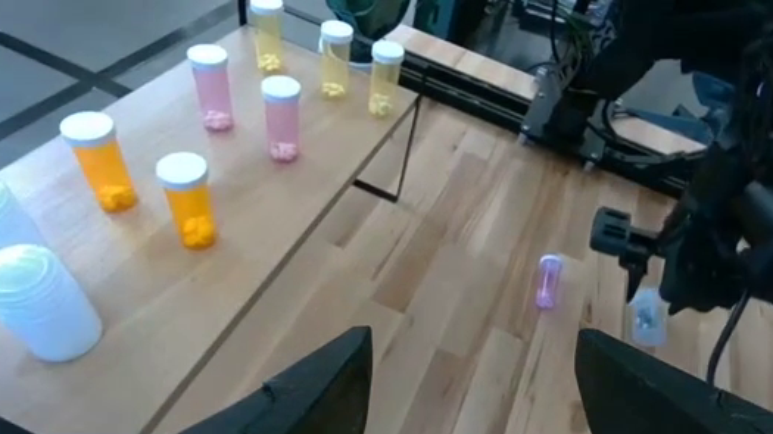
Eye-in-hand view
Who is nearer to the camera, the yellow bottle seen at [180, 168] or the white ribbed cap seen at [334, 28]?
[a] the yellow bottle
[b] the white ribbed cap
a
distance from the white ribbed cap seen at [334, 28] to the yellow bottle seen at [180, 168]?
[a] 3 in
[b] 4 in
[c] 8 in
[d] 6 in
c
